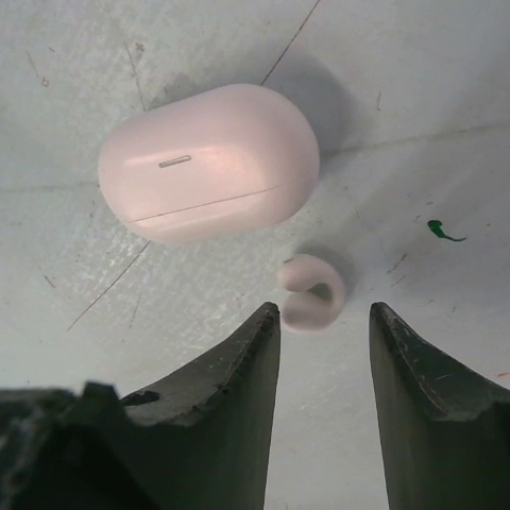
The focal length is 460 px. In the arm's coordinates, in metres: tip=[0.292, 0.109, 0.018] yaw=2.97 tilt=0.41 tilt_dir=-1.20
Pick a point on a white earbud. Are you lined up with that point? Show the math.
White earbud: at (309, 312)
Going straight down, the gripper lands at: (324, 304)
Error right in the picture: about -0.005 m
Error up in the picture: about -0.003 m
Picture right, in the arm's axes = (cos(yaw), sin(yaw)) = (cos(2.97), sin(2.97)) = (-0.985, 0.171)
Picture up, in the arm's axes = (-sin(yaw), cos(yaw)) = (-0.171, -0.985)
Move = error right * picture right + error up * picture up = -0.005 * (-0.985, 0.171) + (-0.003) * (-0.171, -0.985) = (0.005, 0.002) m
Target = tip + move = (0.292, 0.109) + (0.005, 0.002) = (0.297, 0.111) m
Distance to move = sqrt(0.005^2 + 0.002^2) = 0.005 m
Lined up (within 0.02 m)? 0.005 < 0.02, so yes
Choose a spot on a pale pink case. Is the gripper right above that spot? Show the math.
Pale pink case: at (209, 164)
Going straight down, the gripper lands at: (324, 304)
Error right in the picture: about -0.026 m
Error up in the picture: about 0.051 m
Picture right, in the arm's axes = (cos(yaw), sin(yaw)) = (cos(2.97), sin(2.97)) = (-0.985, 0.171)
Picture up, in the arm's axes = (-sin(yaw), cos(yaw)) = (-0.171, -0.985)
Move = error right * picture right + error up * picture up = -0.026 * (-0.985, 0.171) + 0.051 * (-0.171, -0.985) = (0.017, -0.055) m
Target = tip + move = (0.292, 0.109) + (0.017, -0.055) = (0.309, 0.054) m
Distance to move = sqrt(0.017^2 + (-0.055)^2) = 0.058 m
Lined up (within 0.02 m)? 0.058 >= 0.02, so no
